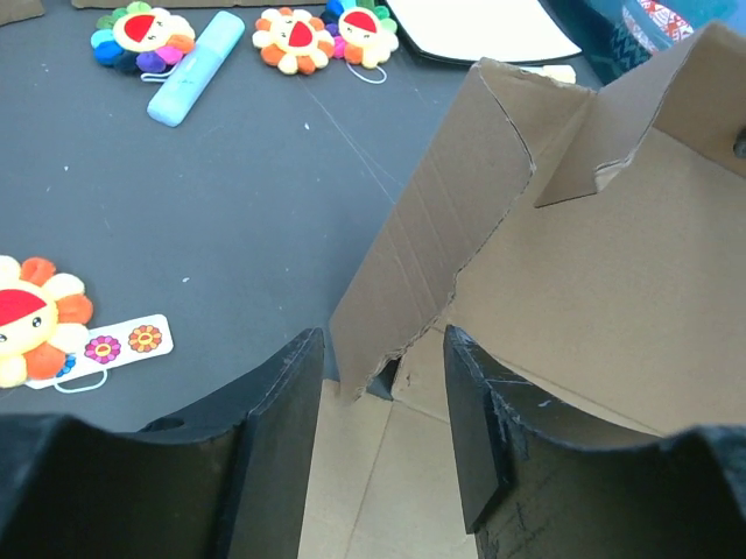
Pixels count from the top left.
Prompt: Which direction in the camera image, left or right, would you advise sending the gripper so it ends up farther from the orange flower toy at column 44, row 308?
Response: right

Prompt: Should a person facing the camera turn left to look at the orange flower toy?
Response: no

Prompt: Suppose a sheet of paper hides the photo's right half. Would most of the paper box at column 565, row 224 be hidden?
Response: yes

